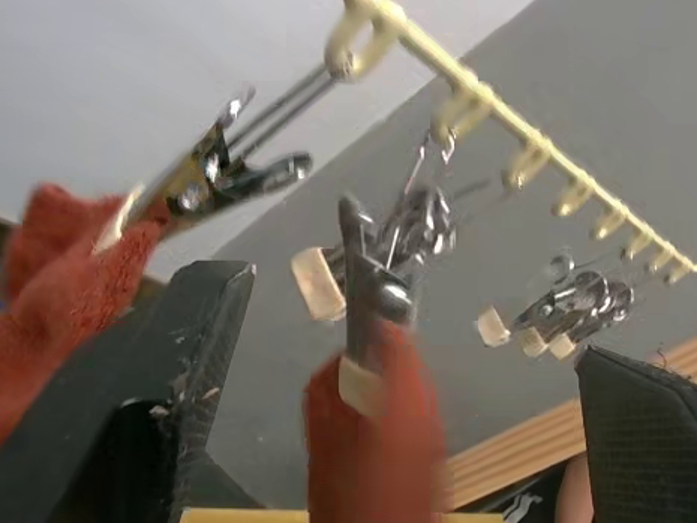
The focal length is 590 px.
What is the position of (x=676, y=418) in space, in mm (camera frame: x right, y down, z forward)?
(44, 21, 75)

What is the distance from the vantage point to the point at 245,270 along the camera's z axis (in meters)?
0.096

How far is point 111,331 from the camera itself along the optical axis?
7.5 cm

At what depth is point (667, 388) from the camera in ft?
0.265

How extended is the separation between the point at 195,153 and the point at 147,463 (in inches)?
6.24

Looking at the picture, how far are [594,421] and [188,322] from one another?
0.069 m

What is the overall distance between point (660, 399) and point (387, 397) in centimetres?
6.4

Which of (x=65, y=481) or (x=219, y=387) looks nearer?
(x=65, y=481)

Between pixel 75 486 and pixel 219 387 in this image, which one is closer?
pixel 75 486

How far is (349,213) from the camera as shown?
16.5cm

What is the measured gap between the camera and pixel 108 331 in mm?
75

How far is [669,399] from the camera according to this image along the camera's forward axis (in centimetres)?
7.9

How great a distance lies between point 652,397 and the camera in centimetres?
8.2

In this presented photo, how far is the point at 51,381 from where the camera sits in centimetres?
6.8

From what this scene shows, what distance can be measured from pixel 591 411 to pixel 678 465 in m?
0.027

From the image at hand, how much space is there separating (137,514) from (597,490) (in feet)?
0.233

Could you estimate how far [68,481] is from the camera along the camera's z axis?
56 millimetres

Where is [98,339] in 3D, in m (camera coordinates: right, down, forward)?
(-0.031, 0.010, 0.073)

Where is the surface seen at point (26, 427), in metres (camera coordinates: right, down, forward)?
(-0.034, 0.017, 0.062)
